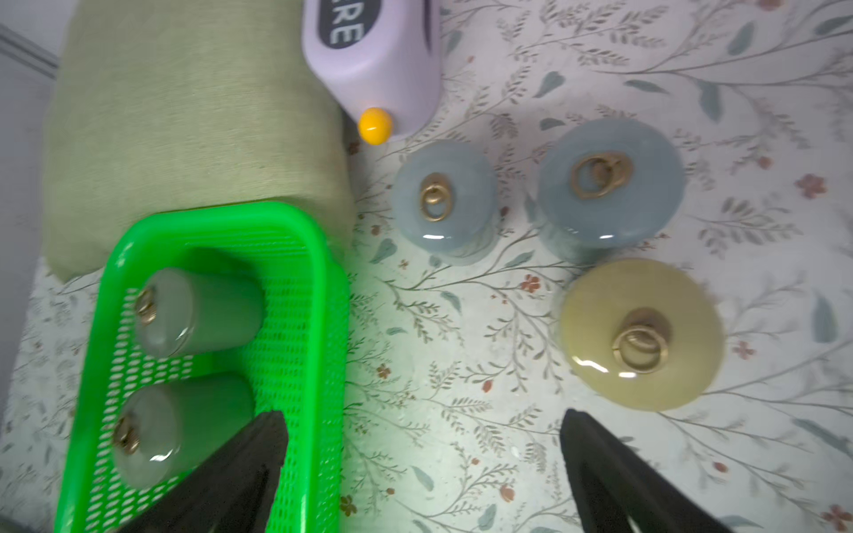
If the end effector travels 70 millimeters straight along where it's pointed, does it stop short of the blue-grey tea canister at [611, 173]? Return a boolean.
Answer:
True
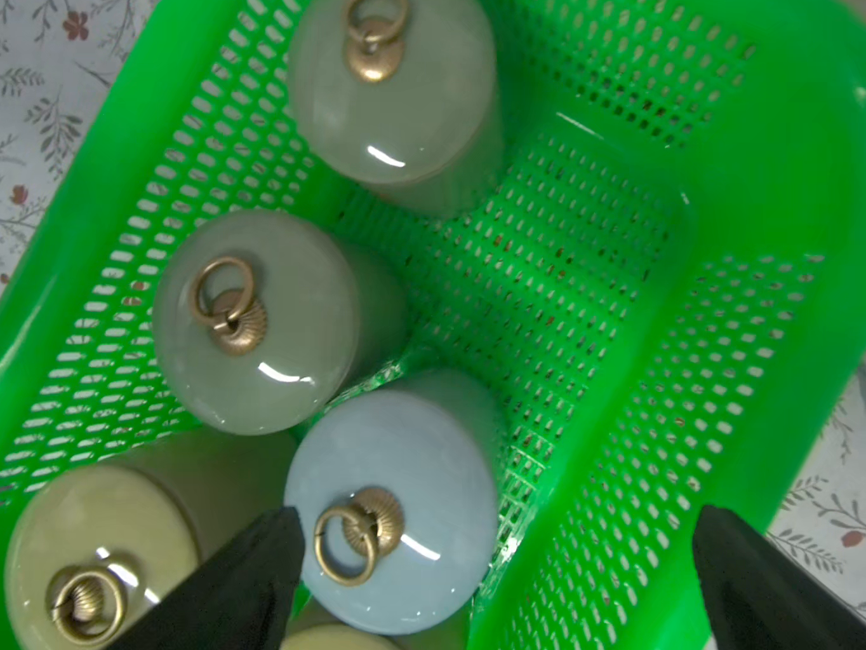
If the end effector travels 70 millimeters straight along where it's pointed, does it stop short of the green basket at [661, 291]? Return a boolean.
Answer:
True
